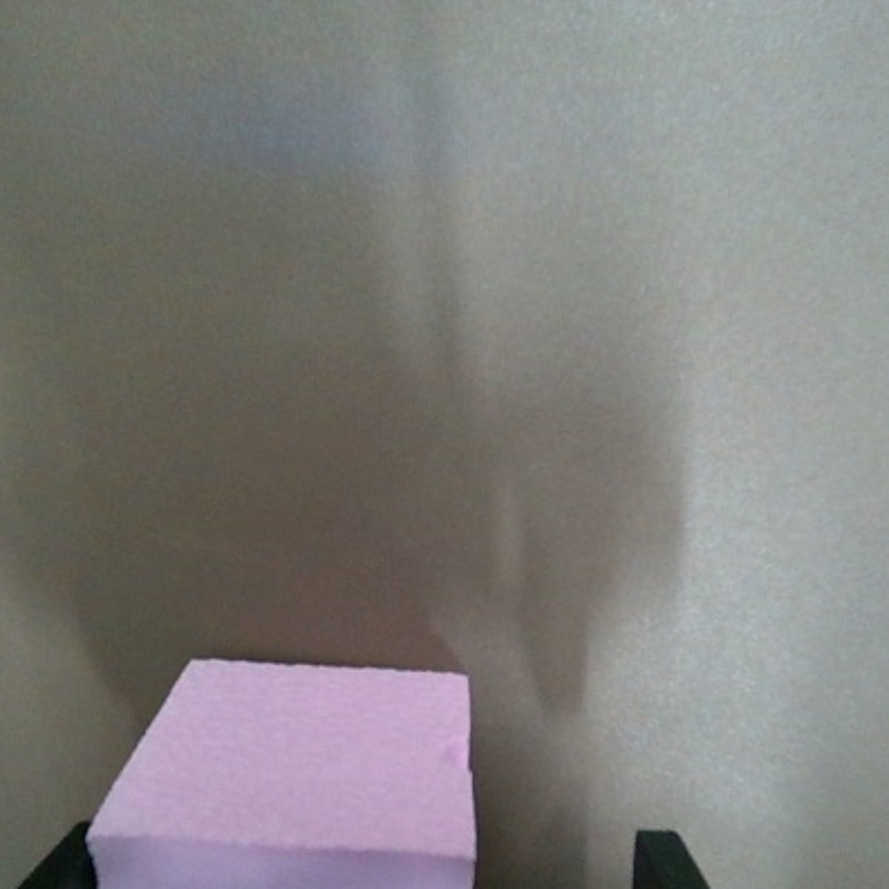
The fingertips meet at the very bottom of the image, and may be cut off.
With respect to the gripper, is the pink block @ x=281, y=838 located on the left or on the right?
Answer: left
